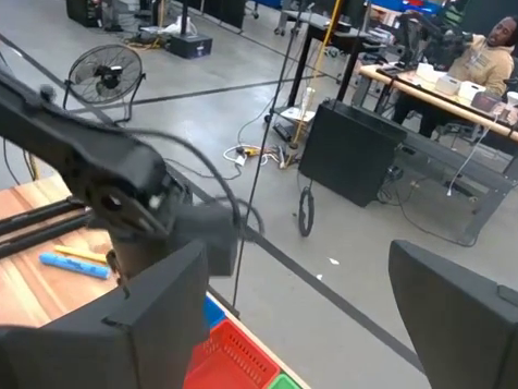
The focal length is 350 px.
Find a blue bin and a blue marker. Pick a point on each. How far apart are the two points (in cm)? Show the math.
Blue bin: at (217, 316), depth ≈ 54.9 cm
Blue marker: at (49, 258), depth ≈ 60.7 cm
Difference in the image plane ≈ 31.0 cm
Depth difference = 60.7 - 54.9 = 5.8 cm
Straight-line distance = √(difference in the image plane² + depth difference²) = √(31.0² + 5.8²) = 31.5 cm
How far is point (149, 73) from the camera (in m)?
3.78
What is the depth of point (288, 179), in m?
2.70
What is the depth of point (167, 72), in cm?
392.4
